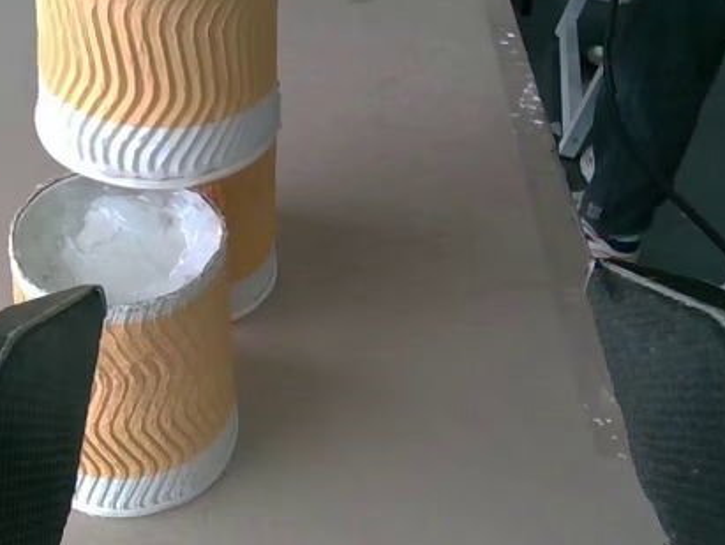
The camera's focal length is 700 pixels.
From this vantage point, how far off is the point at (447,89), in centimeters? 40.2 cm.
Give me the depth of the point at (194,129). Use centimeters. 16.9 cm.
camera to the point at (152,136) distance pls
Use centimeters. 16.6 cm.
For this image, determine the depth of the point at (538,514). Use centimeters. 22.9 cm.
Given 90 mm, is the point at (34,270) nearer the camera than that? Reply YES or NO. NO.
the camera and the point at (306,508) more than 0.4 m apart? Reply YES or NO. NO.
